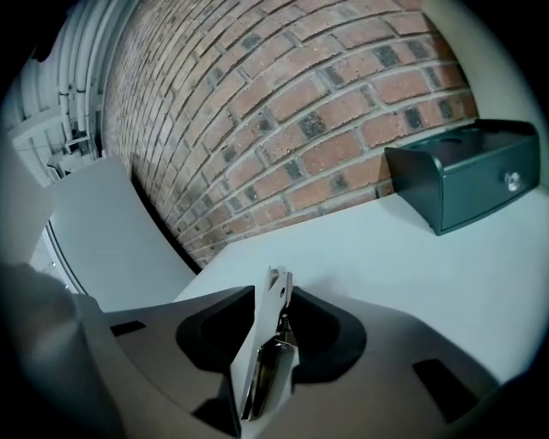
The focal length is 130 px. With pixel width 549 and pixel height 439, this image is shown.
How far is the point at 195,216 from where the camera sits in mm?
470

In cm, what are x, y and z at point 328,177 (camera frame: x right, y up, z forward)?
(10.6, 8.3, 23.2)

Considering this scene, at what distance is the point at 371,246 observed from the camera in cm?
13.5

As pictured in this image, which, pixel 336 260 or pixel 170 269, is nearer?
pixel 336 260

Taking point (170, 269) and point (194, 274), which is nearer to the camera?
point (170, 269)

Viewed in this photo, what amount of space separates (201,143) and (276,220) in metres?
0.293

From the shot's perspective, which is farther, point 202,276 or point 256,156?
point 202,276

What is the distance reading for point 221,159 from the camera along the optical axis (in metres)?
0.299

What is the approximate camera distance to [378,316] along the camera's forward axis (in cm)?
7.1

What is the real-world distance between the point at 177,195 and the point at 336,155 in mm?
563

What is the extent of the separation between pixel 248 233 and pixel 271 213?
4.61 inches

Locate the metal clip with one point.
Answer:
[262,378]

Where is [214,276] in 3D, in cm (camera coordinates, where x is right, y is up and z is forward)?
(-14.3, -13.9, 29.1)

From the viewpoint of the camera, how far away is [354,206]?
0.774 ft

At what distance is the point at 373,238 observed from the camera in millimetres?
142

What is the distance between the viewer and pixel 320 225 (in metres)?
0.242

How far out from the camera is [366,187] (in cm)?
21.2

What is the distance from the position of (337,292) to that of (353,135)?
239 mm
